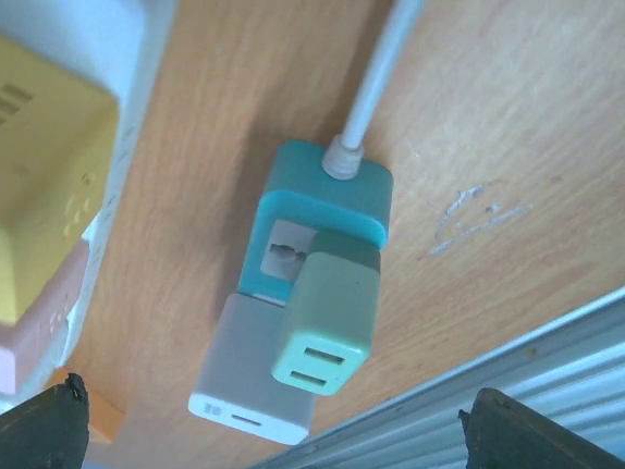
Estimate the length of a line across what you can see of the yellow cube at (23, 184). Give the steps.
Actual size ~ 8.0 cm
Opposite edges: (23, 48), (23, 312)
Apparent size = 312 - 48 = 264 px
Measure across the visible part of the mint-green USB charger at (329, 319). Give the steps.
Actual size ~ 5.7 cm
Opposite edges: (314, 392), (348, 236)
Apparent size = sqrt((348 - 314)**2 + (392 - 236)**2) = 160 px
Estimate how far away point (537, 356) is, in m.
0.244
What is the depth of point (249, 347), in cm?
18.1
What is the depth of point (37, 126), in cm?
11.4
